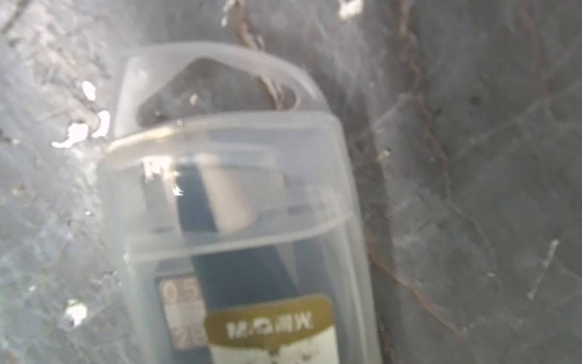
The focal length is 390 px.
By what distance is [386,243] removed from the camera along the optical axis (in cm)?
8.7

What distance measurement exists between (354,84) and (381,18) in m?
0.012

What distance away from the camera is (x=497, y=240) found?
3.50 inches

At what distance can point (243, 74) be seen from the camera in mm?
72

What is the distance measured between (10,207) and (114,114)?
29 mm

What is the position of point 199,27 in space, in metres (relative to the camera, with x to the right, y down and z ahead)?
(-0.016, -0.026, 0.069)

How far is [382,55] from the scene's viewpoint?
0.073 meters

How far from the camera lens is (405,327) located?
0.095 metres

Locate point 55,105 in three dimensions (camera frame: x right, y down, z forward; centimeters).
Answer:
(-4.4, -1.3, 7.1)

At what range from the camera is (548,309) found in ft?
0.318

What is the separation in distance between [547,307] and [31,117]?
4.74 inches

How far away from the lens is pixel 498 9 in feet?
0.237

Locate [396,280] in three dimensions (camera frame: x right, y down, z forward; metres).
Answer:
(0.024, 0.021, 0.090)

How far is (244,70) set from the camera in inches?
2.82

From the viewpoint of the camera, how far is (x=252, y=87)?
0.073m

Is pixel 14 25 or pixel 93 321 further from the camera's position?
pixel 93 321

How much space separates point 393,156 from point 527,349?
6.2cm

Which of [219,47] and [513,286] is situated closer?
[219,47]

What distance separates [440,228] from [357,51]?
4.1cm

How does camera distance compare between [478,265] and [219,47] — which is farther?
[478,265]

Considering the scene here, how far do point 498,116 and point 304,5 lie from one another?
44mm
